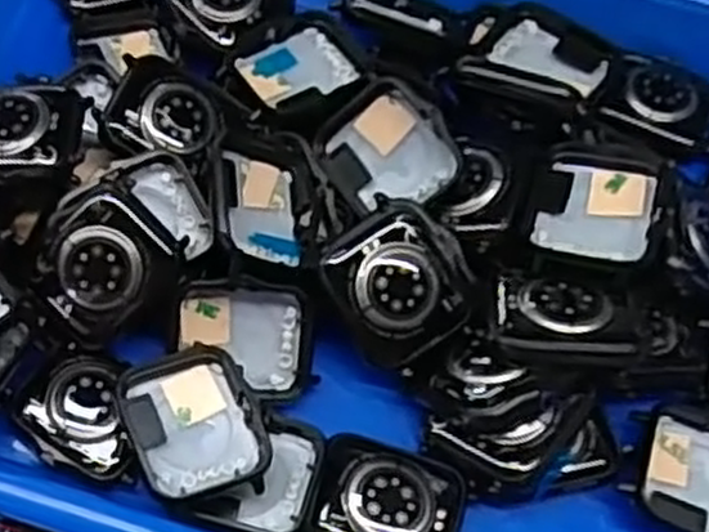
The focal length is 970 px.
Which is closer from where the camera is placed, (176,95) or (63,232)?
(63,232)

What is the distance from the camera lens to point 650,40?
0.389 m

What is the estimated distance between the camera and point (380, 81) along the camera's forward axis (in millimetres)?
317

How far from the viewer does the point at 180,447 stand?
0.873 feet

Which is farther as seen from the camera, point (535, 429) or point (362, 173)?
point (362, 173)

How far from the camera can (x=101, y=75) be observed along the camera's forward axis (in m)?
0.308

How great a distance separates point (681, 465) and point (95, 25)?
0.232m

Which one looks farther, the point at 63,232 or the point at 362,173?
the point at 362,173

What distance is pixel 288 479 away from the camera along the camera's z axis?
272 mm

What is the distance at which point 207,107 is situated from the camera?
0.304 meters

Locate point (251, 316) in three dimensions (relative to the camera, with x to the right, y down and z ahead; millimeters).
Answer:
(-32, 15, 288)

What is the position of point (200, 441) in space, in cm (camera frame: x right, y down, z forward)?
(-4.4, 5.0, 26.9)

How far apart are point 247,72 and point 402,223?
0.078m

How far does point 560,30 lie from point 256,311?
155 millimetres

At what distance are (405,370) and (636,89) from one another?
13.8 centimetres

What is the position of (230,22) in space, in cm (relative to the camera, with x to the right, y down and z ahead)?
(-4.4, -8.2, 33.3)

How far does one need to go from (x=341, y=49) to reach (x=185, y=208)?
0.083 metres

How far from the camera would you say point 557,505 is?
293 mm

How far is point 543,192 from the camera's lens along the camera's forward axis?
317 millimetres

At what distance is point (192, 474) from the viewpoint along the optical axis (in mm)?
260
